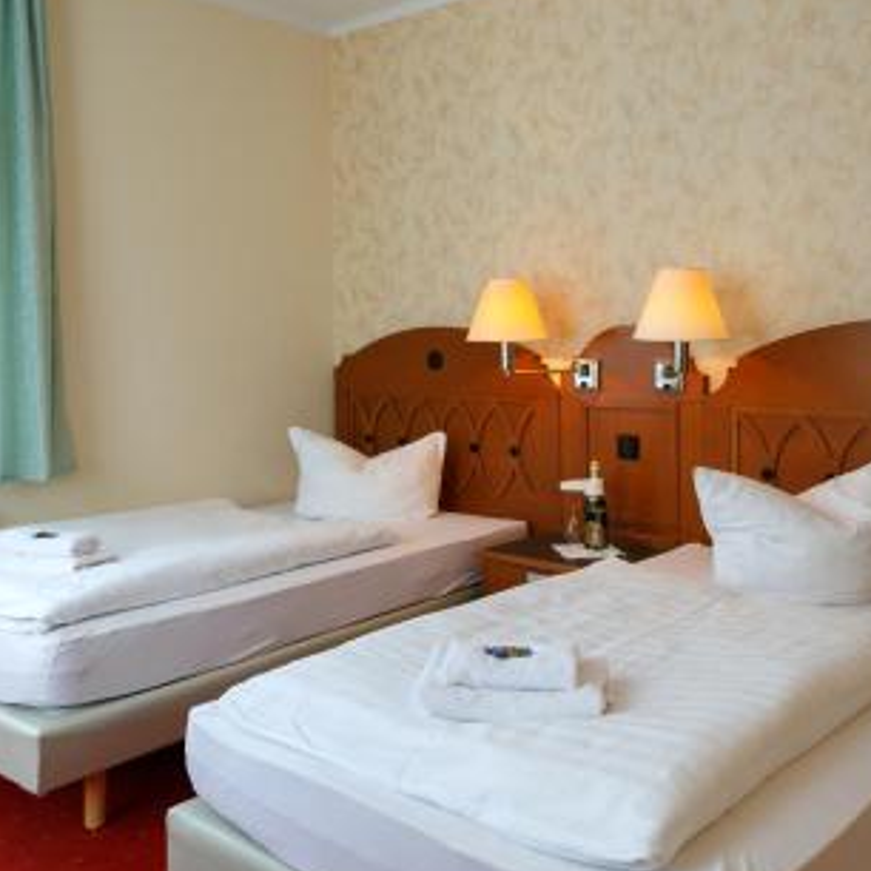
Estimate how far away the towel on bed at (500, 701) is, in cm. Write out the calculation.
Edges: (415, 687), (608, 693)
Real size ≈ 34.7 cm
Apparent size = sqrt((608 - 415)^2 + (693 - 687)^2) = 193 px
Focal length ≈ 1030 px
Distance = focal length * real size / apparent size = 1030 * 34.7 / 193 = 185.2 cm
